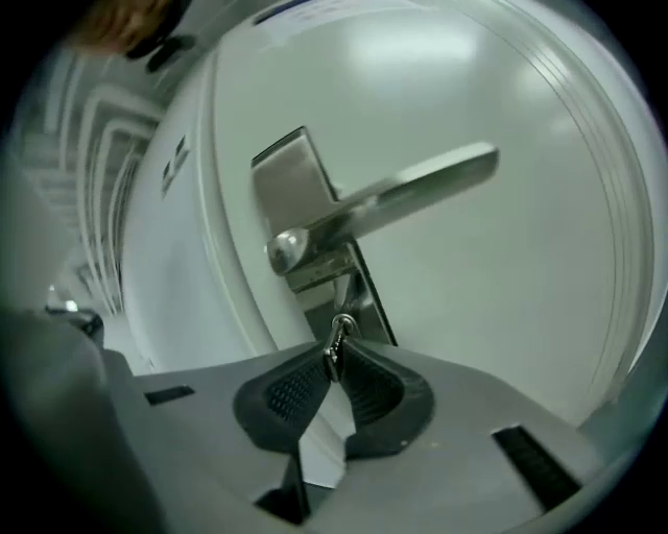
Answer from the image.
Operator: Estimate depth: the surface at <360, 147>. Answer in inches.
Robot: 5.3
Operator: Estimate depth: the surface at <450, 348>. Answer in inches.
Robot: 5.1
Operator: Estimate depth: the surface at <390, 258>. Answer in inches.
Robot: 5.5
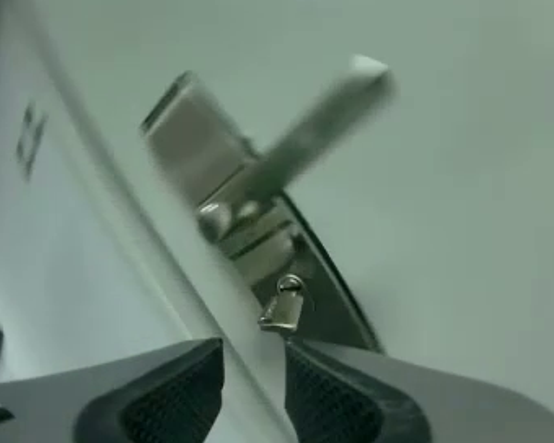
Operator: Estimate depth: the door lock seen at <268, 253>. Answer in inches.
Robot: 8.1
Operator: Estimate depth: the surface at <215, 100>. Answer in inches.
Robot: 8.0
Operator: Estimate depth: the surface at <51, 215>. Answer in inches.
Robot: 15.7
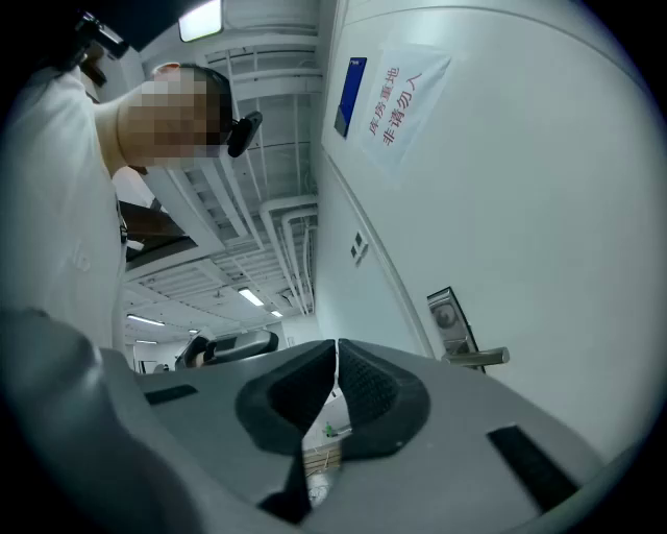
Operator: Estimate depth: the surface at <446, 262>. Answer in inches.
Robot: 11.0
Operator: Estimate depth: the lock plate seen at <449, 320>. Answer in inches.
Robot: 11.4
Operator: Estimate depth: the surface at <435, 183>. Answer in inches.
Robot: 9.8
